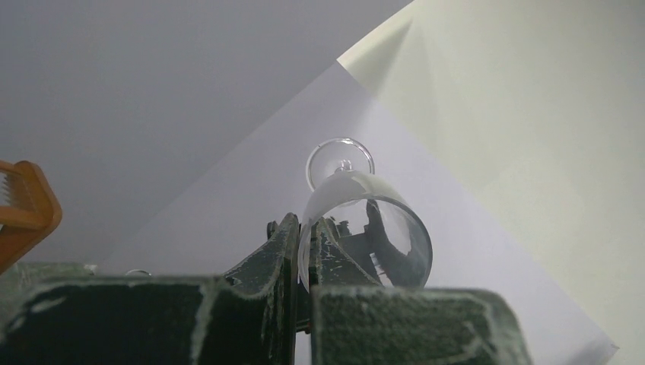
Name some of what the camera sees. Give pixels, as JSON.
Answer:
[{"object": "wine glass", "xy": [357, 205]}]

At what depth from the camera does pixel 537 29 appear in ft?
3.192

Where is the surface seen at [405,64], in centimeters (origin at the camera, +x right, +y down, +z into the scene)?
(24.9, -36.0, 97.8)

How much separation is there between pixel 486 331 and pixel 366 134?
0.881 metres

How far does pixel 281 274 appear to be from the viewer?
8.3 cm

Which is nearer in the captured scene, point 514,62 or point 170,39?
point 170,39

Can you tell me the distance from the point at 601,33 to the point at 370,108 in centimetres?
73.1

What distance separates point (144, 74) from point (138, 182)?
29.5 centimetres

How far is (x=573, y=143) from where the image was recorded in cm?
90.4

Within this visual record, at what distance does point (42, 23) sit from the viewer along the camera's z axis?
1.365 feet

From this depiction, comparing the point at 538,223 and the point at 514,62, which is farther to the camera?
the point at 514,62

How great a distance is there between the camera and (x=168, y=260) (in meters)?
0.867

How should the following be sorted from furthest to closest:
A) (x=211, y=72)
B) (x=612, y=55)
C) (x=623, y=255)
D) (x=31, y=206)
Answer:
(x=612, y=55), (x=623, y=255), (x=211, y=72), (x=31, y=206)

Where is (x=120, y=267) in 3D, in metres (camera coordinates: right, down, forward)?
(-0.543, 0.224, 0.879)

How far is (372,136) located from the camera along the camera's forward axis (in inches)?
35.10

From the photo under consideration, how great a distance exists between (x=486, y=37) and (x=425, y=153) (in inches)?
16.98

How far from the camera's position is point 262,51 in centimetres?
71.1

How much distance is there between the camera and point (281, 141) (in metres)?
0.903
